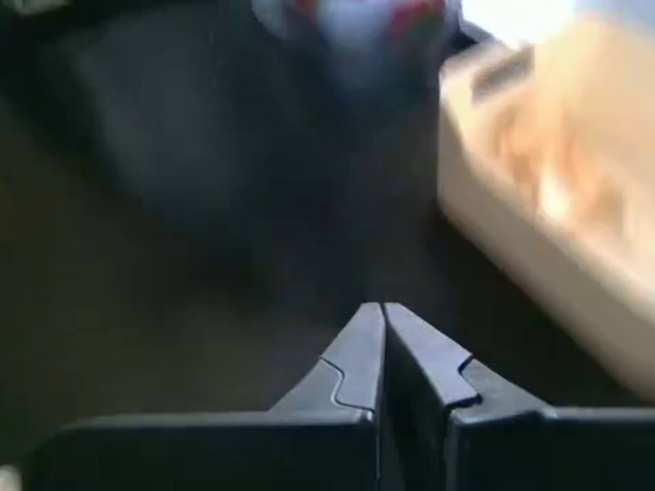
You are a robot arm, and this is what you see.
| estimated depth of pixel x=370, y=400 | 6.1cm. |
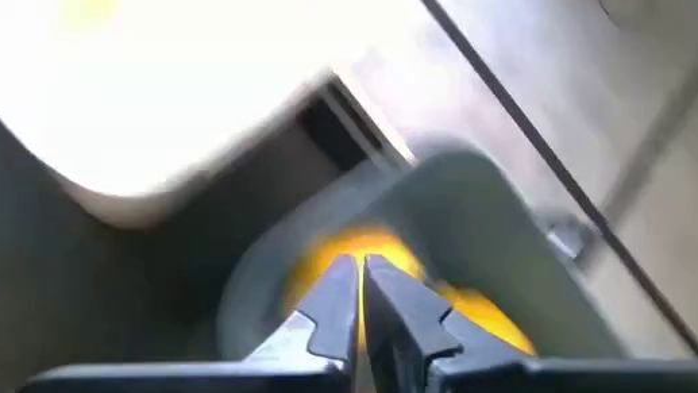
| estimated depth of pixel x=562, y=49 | 193.0cm. |
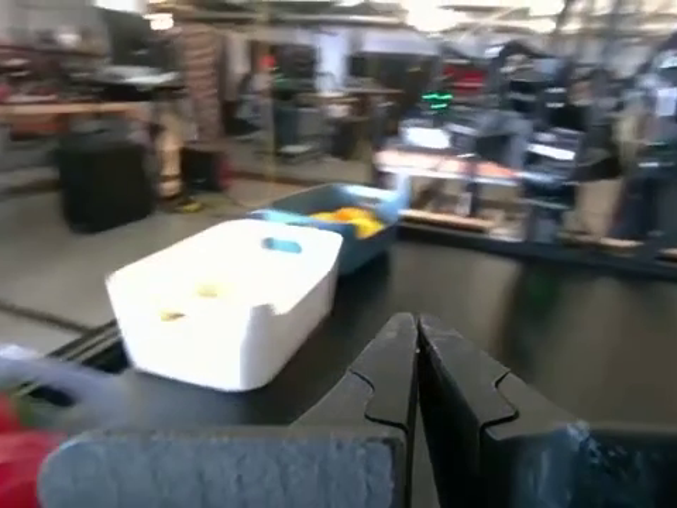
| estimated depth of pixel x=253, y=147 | 472.3cm. |
